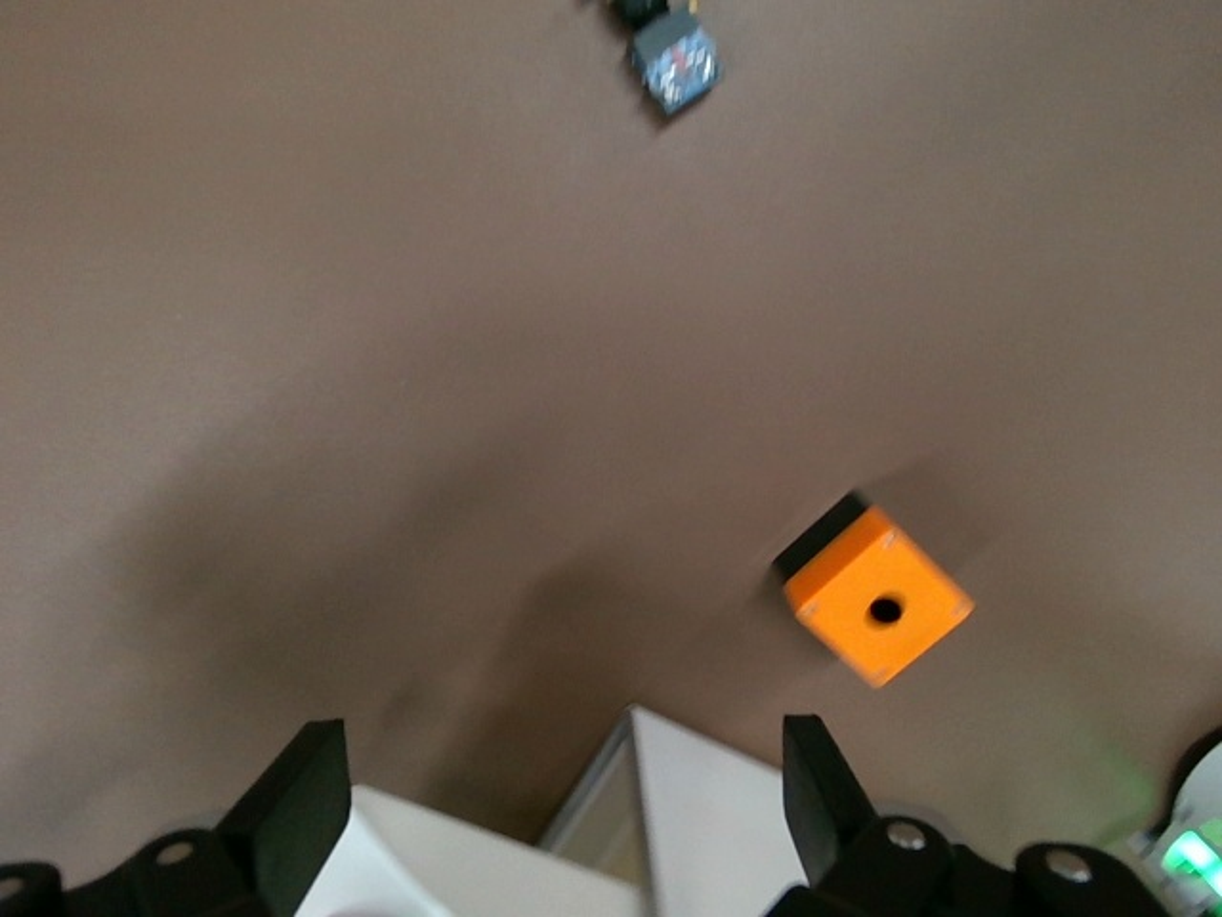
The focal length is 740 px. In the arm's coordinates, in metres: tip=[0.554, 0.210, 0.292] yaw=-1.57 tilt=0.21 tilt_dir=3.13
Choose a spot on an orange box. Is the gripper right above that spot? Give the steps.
Orange box: pixel (863, 587)
Spot straight below the gripper: (593, 404)
Gap right in the picture: about 0.155 m
Gap up in the picture: about -0.096 m
Picture right, in the arm's axes = (cos(yaw), sin(yaw)) = (cos(-1.57), sin(-1.57)) = (0.001, -1.000)
Picture up, in the arm's axes = (-sin(yaw), cos(yaw)) = (1.000, 0.001)
Move = gap right * picture right + gap up * picture up = 0.155 * (0.001, -1.000) + (-0.096) * (1.000, 0.001) = (-0.096, -0.155) m
Target = tip + move = (0.554, 0.210) + (-0.096, -0.155) = (0.458, 0.055) m
Length of the move = sqrt((-0.096)^2 + (-0.155)^2) = 0.182 m
Lined up (within 0.02 m)? 0.182 >= 0.02, so no
